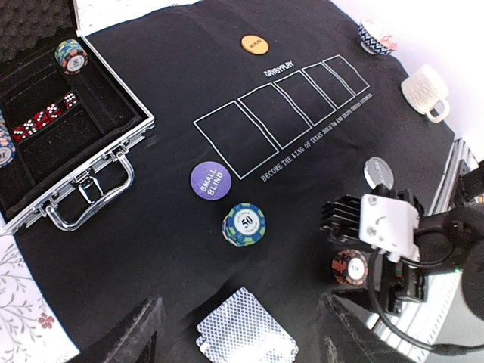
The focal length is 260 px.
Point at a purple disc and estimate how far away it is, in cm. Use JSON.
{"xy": [210, 181], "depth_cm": 29.2}
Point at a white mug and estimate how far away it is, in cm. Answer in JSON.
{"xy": [424, 88], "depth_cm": 46.2}
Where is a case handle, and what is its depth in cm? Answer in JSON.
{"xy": [64, 226], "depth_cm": 21.8}
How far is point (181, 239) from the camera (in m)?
0.260
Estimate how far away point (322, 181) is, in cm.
33.8
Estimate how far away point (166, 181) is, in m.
0.279
